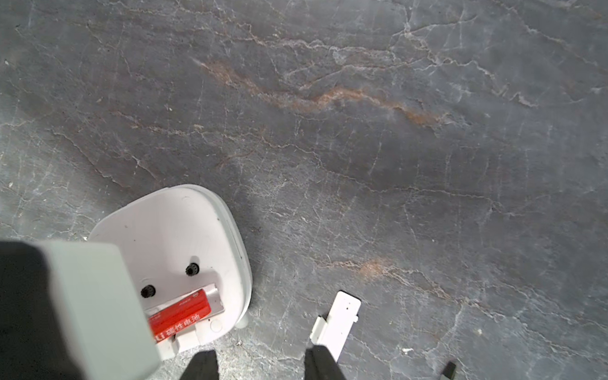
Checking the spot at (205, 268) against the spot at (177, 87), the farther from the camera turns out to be the spot at (177, 87).
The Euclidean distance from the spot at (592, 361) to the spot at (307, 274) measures 19.4 cm.
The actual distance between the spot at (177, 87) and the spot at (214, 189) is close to 7.5 cm.
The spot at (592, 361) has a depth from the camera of 22.9 cm.
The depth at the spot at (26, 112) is 20.7 cm.
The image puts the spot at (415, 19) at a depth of 23.0 cm.
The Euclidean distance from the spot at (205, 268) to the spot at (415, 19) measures 21.2 cm.
